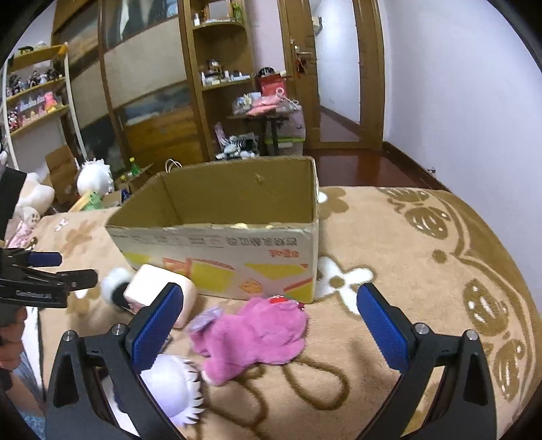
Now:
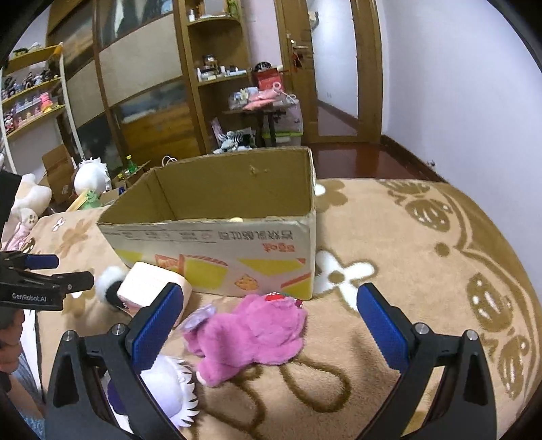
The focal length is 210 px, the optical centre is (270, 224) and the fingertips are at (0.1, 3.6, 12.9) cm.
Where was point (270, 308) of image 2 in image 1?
[274, 309]
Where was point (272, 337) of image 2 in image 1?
[276, 337]
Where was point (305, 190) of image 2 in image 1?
[308, 198]
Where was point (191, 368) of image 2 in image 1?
[197, 367]
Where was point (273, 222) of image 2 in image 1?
[279, 229]
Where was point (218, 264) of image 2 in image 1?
[225, 268]
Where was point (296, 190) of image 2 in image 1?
[300, 198]
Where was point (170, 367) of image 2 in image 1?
[177, 366]
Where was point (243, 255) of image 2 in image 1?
[249, 259]
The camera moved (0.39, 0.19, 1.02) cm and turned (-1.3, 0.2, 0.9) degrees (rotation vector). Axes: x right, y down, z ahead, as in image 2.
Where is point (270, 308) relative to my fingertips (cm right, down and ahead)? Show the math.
In image 1: (274, 309)
Lens distortion: small
With the camera's turn undone = (274, 309) rotated by (1.3, -0.2, -0.9) degrees = (275, 303)
Disparity in x = 275 - 270 = 5 px, too small to triangulate
Depth by eye ~ 16.0 cm
Right of the camera ~ 0.0 cm
Down from the camera ~ 6.7 cm
From the fingertips = (right, down, depth) - fingertips = (0.0, 6.7, 16.0) - (0.1, 3.6, 12.9) = (-0.1, 3.1, 3.1) cm
Would the fingertips close on that exact spot? no
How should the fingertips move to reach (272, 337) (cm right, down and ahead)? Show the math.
In image 1: (276, 337)
Lens distortion: too large to triangulate
Depth by eye ~ 15.2 cm
Right of the camera ~ 0.2 cm
Down from the camera ~ 9.1 cm
From the fingertips = (right, down, depth) - fingertips = (0.2, 9.1, 15.2) - (0.1, 3.6, 12.9) = (0.1, 5.5, 2.3) cm
Would the fingertips close on that exact spot? no
